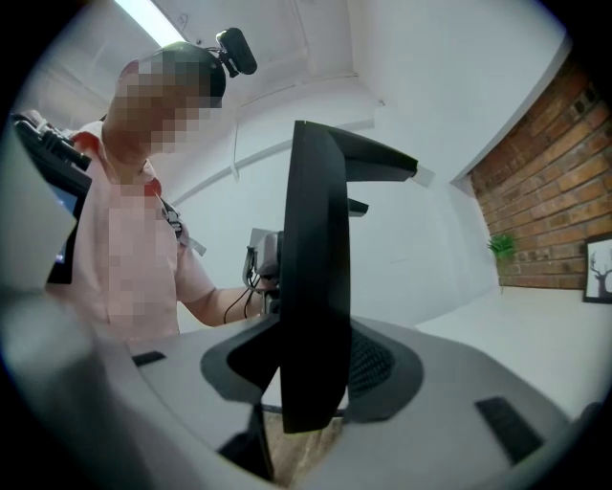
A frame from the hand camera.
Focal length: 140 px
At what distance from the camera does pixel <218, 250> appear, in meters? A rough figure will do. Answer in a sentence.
It's 1.04 meters away.

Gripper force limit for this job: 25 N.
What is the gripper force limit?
The gripper force limit is 25 N.

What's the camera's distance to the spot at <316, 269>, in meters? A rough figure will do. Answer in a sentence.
I'd estimate 0.09 meters.

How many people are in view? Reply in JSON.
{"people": 1}

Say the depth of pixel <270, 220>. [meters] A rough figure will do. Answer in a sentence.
The camera is 0.97 meters from pixel <270, 220>.

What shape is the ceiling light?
Long and straight

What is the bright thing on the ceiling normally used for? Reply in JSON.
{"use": "lighting the room"}

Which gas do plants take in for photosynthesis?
Carbon dioxide

